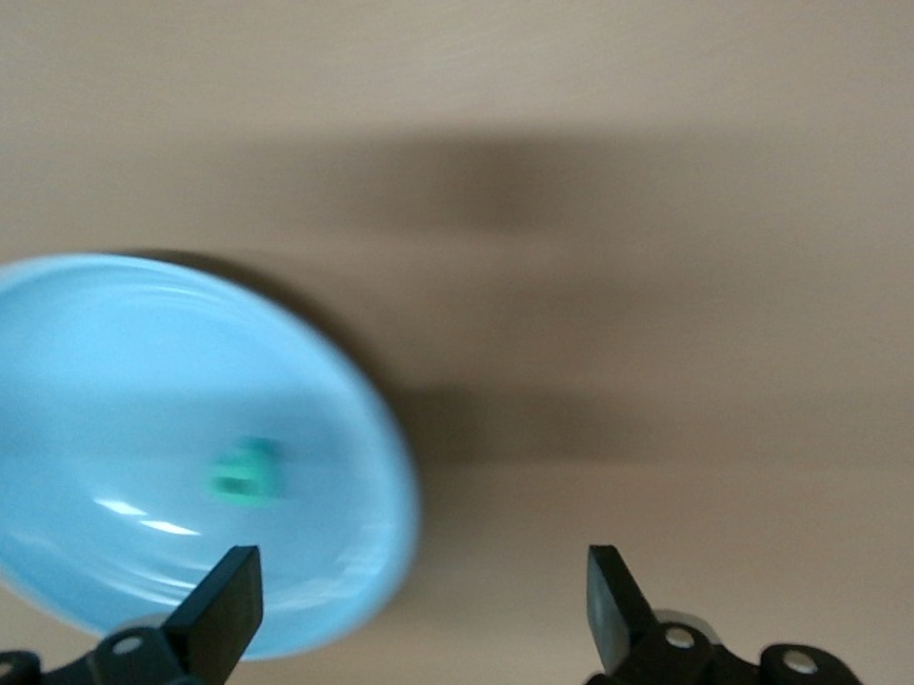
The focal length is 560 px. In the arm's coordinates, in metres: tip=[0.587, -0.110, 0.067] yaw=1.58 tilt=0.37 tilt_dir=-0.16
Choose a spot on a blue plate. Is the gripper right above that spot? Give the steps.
Blue plate: at (182, 421)
Where the gripper would land: (447, 416)
Offset right in the picture ≈ -0.114 m
Offset up in the picture ≈ 0.000 m
Picture right, in the arm's axes = (cos(yaw), sin(yaw)) = (cos(1.58), sin(1.58)) = (-0.009, 1.000)
Picture up, in the arm's axes = (-sin(yaw), cos(yaw)) = (-1.000, -0.009)
Move = offset right * picture right + offset up * picture up = -0.114 * (-0.009, 1.000) + 0.000 * (-1.000, -0.009) = (0.001, -0.114) m
Target = tip + move = (0.587, -0.110) + (0.001, -0.114) = (0.588, -0.224) m
Distance to move = sqrt(0.001^2 + (-0.114)^2) = 0.114 m
Lined up (within 0.02 m)? 0.114 >= 0.02, so no
